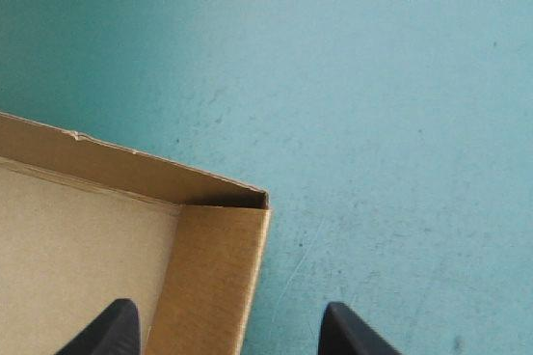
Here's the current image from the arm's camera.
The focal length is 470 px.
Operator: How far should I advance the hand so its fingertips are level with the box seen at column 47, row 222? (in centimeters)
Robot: 19.6 centimeters
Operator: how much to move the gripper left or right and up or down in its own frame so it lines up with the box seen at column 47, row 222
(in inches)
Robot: left 4.8 inches; down 2.0 inches
